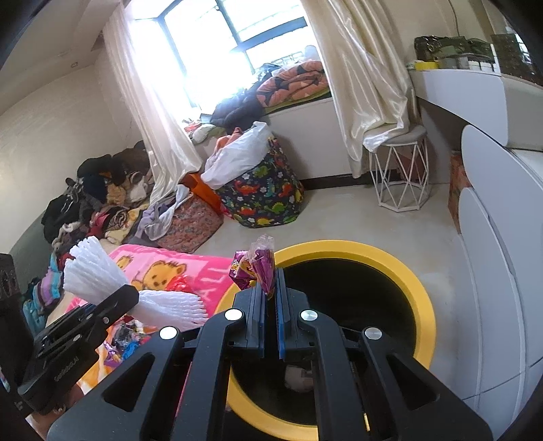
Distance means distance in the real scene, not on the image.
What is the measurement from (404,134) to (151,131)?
1864 mm

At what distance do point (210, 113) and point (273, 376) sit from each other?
2219 millimetres

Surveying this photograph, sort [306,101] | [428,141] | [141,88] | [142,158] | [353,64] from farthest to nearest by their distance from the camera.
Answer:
[142,158]
[141,88]
[306,101]
[428,141]
[353,64]

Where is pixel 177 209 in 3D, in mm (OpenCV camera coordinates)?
(-677, -95, 1410)

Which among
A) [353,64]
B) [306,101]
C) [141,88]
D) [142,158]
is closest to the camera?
[353,64]

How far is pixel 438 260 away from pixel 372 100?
0.859 metres

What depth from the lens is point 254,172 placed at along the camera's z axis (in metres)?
1.124

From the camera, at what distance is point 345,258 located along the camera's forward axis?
28.9 cm

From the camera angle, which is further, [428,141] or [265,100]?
[265,100]

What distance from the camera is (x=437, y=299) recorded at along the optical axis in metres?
0.552

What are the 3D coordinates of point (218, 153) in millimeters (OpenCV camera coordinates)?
(-311, -409, 1164)

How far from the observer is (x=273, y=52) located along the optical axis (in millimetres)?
1566

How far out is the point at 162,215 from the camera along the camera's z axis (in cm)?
133.1

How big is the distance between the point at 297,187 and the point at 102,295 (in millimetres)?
1321

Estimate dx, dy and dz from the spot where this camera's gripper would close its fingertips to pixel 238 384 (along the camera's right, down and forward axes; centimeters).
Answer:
(-3.7, 14.4, 4.9)

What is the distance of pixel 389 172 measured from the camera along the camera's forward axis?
3.930 feet

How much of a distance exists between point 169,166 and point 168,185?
0.539 ft

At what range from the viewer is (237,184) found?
1.169 metres

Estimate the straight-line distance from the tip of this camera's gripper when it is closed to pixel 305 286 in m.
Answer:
0.209

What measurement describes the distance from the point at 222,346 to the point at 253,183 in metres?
1.127

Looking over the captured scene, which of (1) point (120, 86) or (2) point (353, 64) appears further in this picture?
(1) point (120, 86)

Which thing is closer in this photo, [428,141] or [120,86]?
[428,141]

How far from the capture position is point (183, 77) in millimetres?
2004

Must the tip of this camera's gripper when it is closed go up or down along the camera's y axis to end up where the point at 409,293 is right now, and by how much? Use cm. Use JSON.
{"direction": "down", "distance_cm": 5.1}

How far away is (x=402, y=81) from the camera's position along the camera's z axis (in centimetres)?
69.4

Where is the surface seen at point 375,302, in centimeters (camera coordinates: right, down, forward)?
(16.1, 12.4, 27.5)

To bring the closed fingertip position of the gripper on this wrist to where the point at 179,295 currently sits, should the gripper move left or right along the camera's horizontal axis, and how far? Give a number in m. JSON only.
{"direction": "left", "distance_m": 0.090}
